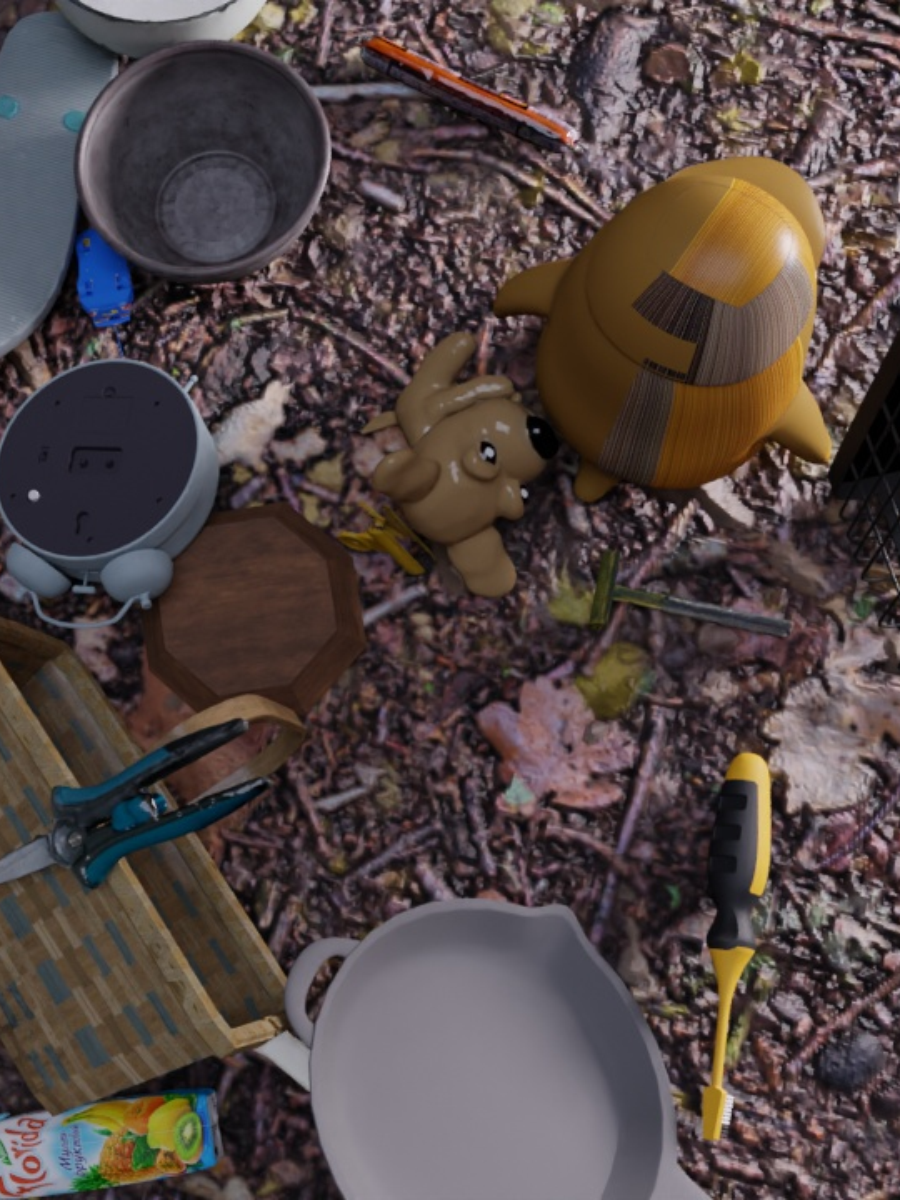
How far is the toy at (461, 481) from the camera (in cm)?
83.1
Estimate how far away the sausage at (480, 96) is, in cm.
90.7
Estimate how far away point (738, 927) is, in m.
0.77
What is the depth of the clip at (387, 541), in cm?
85.0
